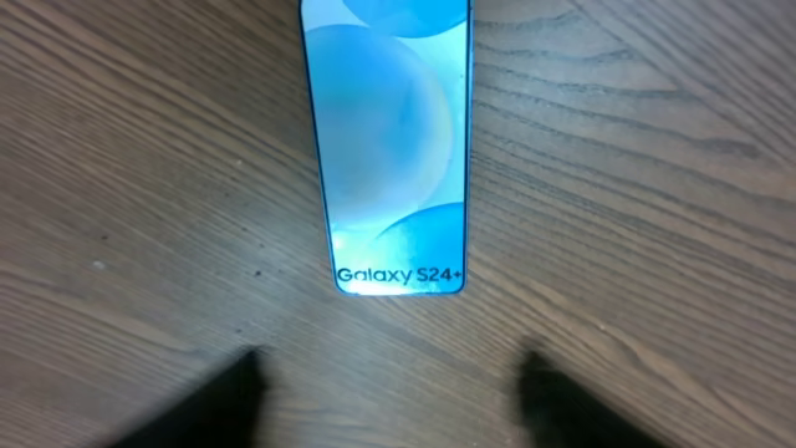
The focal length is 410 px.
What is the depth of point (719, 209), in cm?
21.0
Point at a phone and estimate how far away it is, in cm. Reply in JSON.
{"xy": [388, 47], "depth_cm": 17.6}
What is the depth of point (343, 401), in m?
0.284
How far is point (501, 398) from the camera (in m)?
0.276
